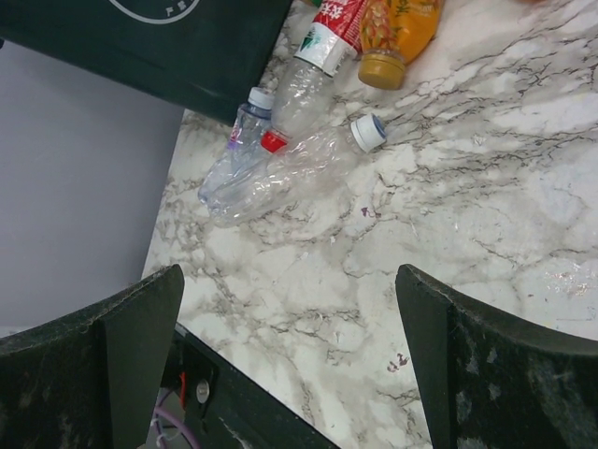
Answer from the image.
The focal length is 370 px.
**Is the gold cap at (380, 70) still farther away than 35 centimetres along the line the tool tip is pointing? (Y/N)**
N

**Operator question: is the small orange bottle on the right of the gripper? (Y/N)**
Y

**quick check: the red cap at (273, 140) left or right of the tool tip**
left

